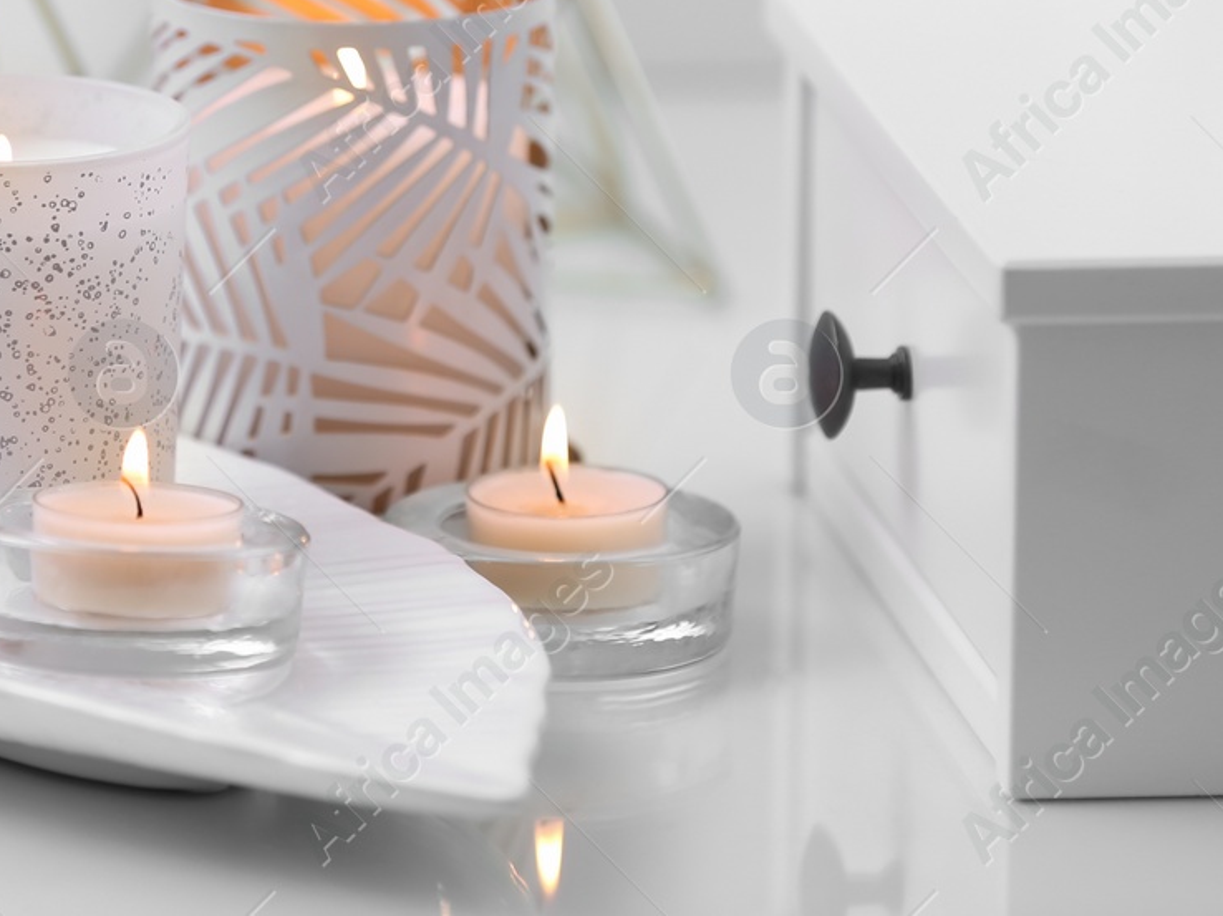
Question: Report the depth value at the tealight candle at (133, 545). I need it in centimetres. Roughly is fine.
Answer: 80 cm

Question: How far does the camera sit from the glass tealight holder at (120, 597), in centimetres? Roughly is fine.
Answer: 80 cm

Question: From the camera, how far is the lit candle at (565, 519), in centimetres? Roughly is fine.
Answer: 86 cm

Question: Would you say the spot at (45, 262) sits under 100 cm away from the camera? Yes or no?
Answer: Yes

